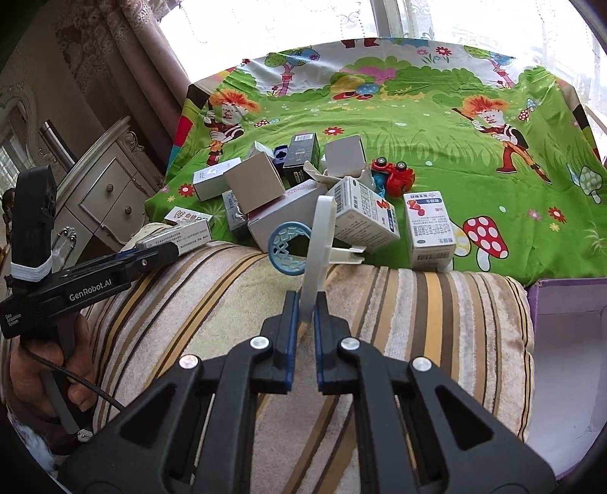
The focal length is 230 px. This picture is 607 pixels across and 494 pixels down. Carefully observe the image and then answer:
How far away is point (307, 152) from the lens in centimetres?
30.7

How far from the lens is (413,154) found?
310 mm

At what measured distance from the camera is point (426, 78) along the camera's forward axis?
416mm

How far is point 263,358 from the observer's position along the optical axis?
7.4 cm

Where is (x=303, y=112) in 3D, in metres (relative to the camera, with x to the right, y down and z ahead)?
(-0.009, -0.286, 0.490)

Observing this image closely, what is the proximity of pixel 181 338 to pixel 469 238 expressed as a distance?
283 mm

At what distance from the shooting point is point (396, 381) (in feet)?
0.21

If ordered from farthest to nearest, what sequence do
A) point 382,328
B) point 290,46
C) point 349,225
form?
point 290,46, point 349,225, point 382,328

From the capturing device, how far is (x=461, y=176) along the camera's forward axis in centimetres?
26.3

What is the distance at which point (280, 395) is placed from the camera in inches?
3.87

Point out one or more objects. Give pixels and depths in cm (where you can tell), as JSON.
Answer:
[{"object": "open purple box", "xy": [565, 342]}, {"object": "red toy car", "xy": [393, 176], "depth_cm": 25.5}, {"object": "white cabinet", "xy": [103, 193]}, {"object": "toy basketball hoop", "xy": [321, 243]}, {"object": "blue ring", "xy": [286, 249]}]

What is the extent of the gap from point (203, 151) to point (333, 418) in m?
0.49

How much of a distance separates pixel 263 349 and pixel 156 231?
0.912 feet

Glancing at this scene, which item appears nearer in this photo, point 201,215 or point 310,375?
point 310,375

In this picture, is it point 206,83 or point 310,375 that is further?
point 206,83

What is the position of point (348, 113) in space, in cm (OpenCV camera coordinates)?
(8.7, -25.8, 43.8)

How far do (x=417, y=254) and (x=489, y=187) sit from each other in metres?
0.18

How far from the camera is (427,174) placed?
28.0cm
